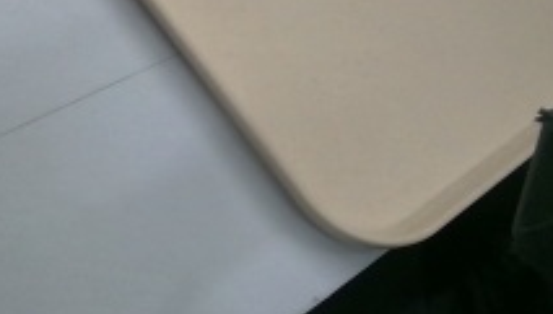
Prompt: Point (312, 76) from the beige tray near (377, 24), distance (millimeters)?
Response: ~46 mm.

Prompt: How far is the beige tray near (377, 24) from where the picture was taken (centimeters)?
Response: ~25.7 cm.

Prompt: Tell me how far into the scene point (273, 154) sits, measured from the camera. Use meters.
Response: ~0.204 m.

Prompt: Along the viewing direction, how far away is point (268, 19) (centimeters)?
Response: ~23.9 cm.

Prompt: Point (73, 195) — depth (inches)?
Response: ~7.1 in.

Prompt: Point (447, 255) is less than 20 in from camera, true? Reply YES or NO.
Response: YES.

